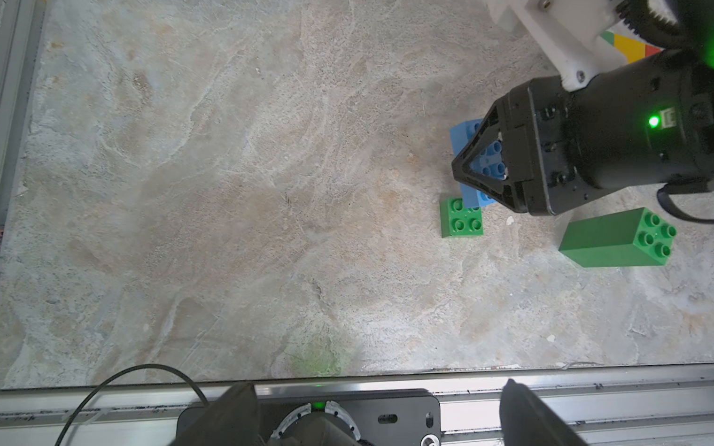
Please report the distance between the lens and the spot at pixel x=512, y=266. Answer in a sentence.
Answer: Along the camera's viewing axis, the spot at pixel x=512, y=266 is 0.285 m out.
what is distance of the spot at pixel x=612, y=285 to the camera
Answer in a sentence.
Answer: The spot at pixel x=612, y=285 is at a depth of 0.294 m.
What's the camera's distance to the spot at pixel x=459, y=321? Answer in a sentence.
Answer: From the viewpoint of this photo, the spot at pixel x=459, y=321 is 0.274 m away.
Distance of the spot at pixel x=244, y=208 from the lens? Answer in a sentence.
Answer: Looking through the camera, the spot at pixel x=244, y=208 is about 0.266 m away.
